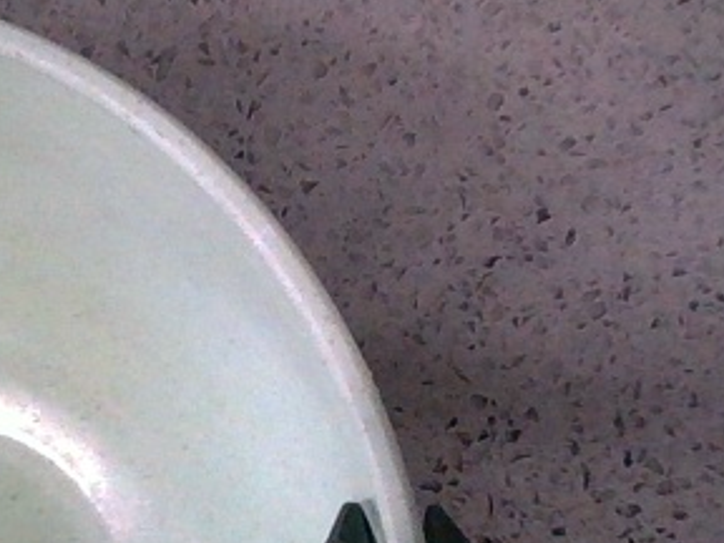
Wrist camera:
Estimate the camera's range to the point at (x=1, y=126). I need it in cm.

Roughly 11 cm

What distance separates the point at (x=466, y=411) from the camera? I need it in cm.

Roughly 16 cm

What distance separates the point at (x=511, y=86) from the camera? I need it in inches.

Roughly 7 in

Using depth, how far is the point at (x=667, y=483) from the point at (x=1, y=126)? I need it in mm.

Roughly 119 mm

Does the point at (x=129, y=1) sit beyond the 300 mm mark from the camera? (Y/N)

N

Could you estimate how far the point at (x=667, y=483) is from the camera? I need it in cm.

Roughly 17 cm

